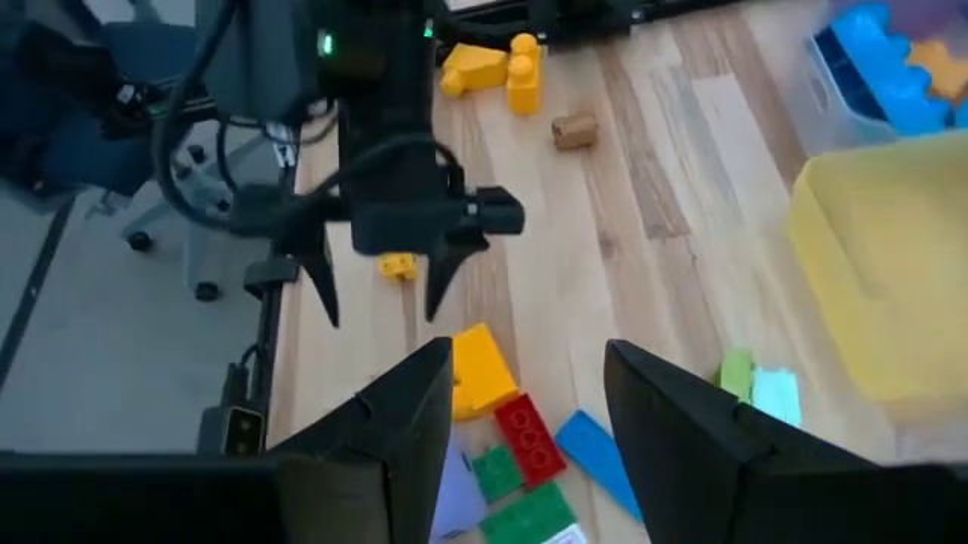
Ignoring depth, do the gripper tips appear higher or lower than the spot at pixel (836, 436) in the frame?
Higher.

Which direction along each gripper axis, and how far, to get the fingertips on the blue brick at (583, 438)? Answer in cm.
6.4 centimetres to the right; 19.4 centimetres down; 21.1 centimetres forward.

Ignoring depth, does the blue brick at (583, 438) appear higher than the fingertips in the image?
No.

